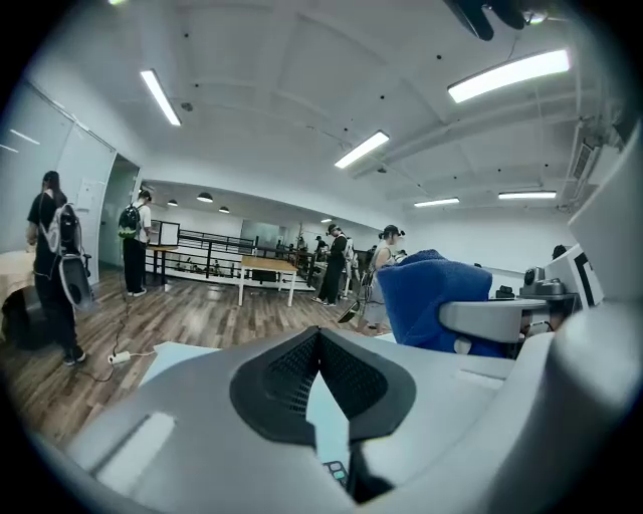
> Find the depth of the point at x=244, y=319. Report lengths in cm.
196.6 centimeters or so.
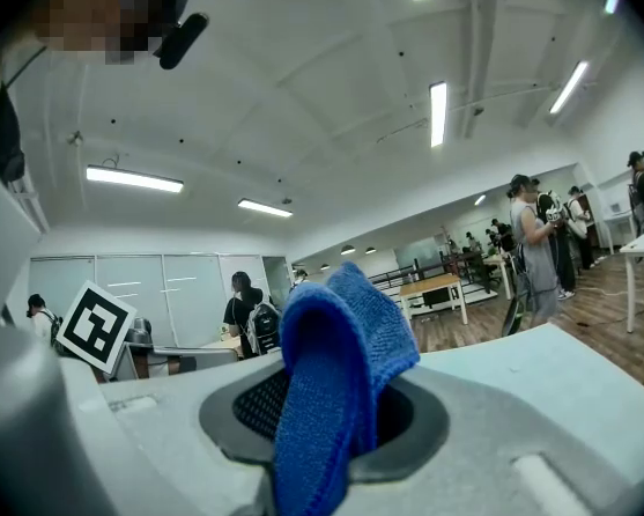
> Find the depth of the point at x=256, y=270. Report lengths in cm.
388.8 centimeters or so.
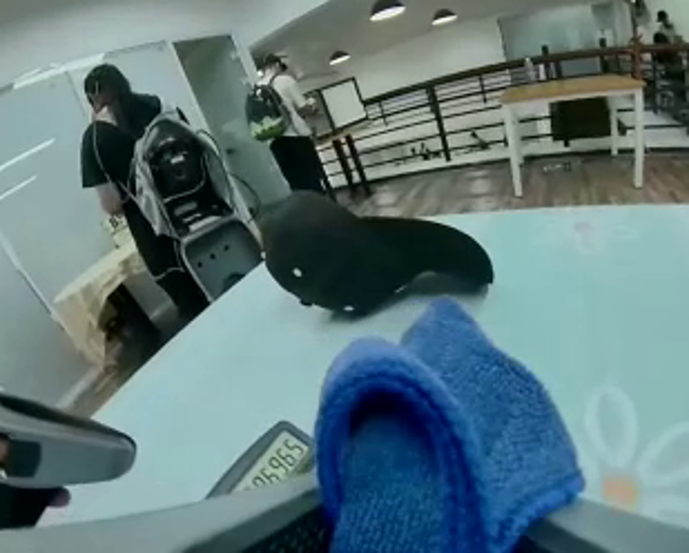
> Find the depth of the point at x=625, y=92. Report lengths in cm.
153.6 centimeters or so.
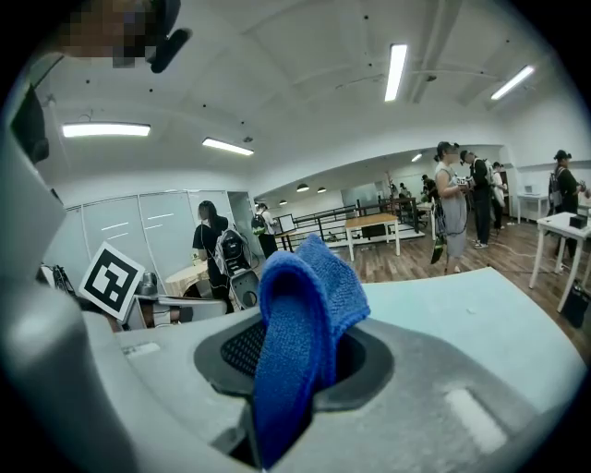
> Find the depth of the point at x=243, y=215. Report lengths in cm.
425.0 centimeters or so.
